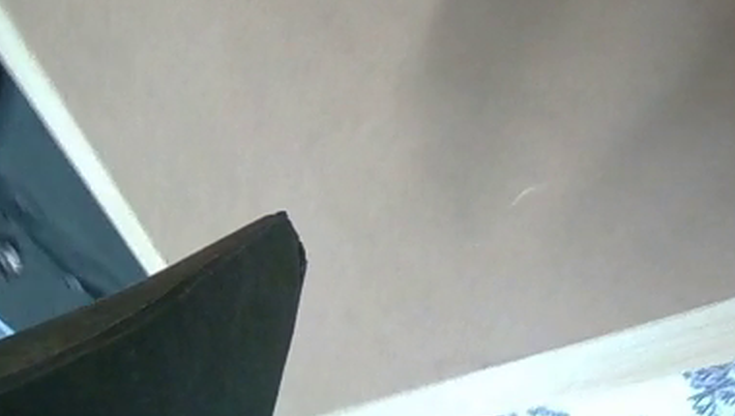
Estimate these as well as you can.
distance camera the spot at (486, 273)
About 204 mm
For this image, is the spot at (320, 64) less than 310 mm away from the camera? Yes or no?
Yes
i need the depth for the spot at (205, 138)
About 238 mm
